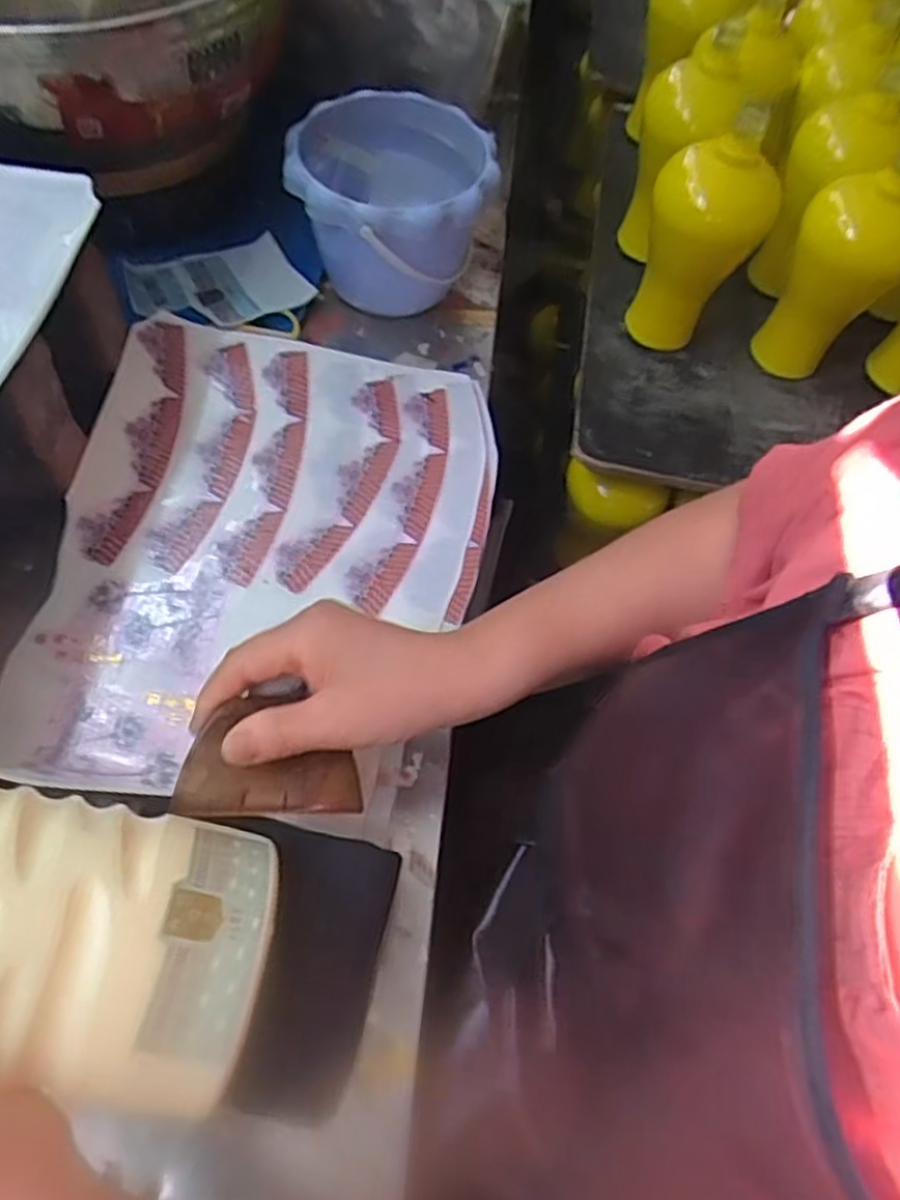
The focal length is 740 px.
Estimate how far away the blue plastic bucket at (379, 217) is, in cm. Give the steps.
Edges: (390, 91), (390, 318)
True size: about 18.2 cm
Size in pixels = 318 - 91 = 227 px
Depth = focal length * true size / size in pixels = 740 * 18.2 / 227 = 59.3 cm
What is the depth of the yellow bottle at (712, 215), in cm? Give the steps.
Edges: (765, 129), (624, 324)
True size: about 21.3 cm
Size in pixels = sqrt((765 - 624)^2 + (324 - 129)^2) = 241 px
Depth = focal length * true size / size in pixels = 740 * 21.3 / 241 = 65.4 cm
